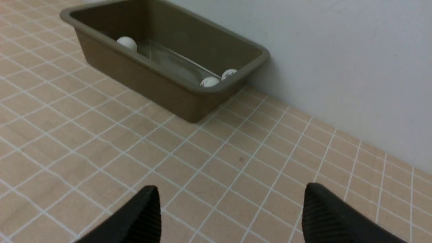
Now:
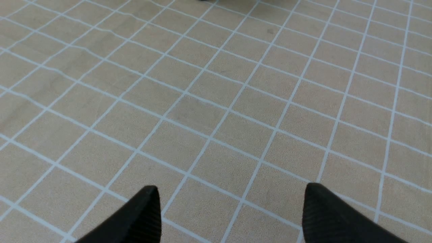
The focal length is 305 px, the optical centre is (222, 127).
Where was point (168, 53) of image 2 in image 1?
[155, 169]
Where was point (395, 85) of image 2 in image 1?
hidden
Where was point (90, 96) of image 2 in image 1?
[82, 204]
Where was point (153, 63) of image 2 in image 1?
[141, 178]
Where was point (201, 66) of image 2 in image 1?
[181, 185]
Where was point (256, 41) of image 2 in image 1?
[229, 167]
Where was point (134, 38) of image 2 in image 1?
[129, 152]
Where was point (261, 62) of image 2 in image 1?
[230, 188]
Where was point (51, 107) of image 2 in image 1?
[47, 211]
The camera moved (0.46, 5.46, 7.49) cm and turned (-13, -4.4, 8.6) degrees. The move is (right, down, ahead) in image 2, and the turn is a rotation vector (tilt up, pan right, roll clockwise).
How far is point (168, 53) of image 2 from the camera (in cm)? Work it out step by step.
Same point in image 1: (155, 169)
Lens distortion: small
Corrected for the turn = (155, 169) rotated by (13, 4.4, -8.6) degrees = (181, 107)
Shift in y = 107 − 53 = 54 px
Pixels from centre = 107 − 127 = -20 px
Depth = (focal length × move down − pixels from centre × move ahead) ÷ shift = (305 × 5.46 − (-20) × 7.49) ÷ 54 = (1665.3 − (-149.8)) ÷ 54 = 1815.1 ÷ 54 = 33.6 cm
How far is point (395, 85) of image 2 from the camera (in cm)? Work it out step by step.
Same point in image 1: hidden, so can't triangulate
Depth by eye ≈ 32.9 cm
